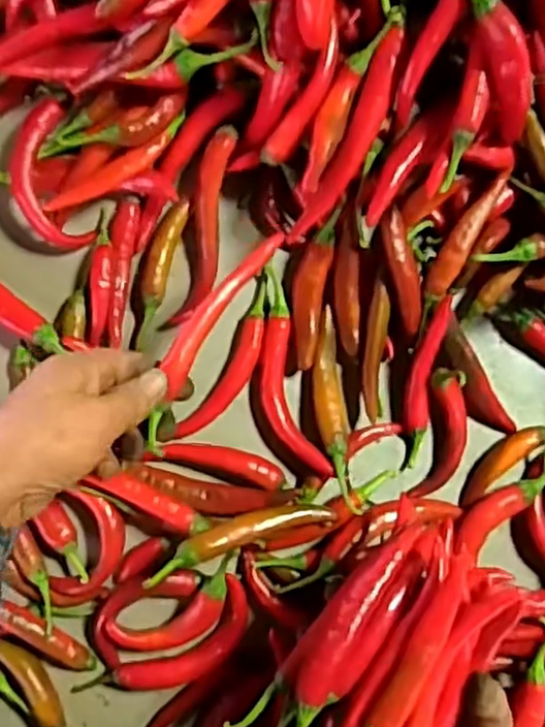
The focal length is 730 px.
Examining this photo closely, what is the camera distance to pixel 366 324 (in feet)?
1.53

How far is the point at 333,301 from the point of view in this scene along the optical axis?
471mm

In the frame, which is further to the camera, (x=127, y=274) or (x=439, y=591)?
(x=127, y=274)

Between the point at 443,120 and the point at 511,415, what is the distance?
0.19 metres

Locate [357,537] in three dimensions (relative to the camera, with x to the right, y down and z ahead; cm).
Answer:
(5.2, 10.7, 44.5)

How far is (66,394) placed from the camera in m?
0.34

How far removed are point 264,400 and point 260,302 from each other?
6.4 cm

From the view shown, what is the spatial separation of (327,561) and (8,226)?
29.7 centimetres

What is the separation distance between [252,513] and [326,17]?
0.28 metres

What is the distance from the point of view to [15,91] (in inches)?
19.03

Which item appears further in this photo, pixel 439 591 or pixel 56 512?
pixel 56 512

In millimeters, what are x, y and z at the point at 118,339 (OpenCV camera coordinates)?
(-100, -15, 469)

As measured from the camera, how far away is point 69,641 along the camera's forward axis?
17.65 inches

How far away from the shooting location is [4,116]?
19.03 inches

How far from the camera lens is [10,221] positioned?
1.572ft

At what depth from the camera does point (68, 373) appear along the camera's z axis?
357 mm

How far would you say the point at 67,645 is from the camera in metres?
0.45

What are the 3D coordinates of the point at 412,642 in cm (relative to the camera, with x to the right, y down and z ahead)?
(7.0, 14.0, 36.1)

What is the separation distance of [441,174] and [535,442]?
18.3 centimetres

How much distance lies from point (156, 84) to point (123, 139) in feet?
0.12
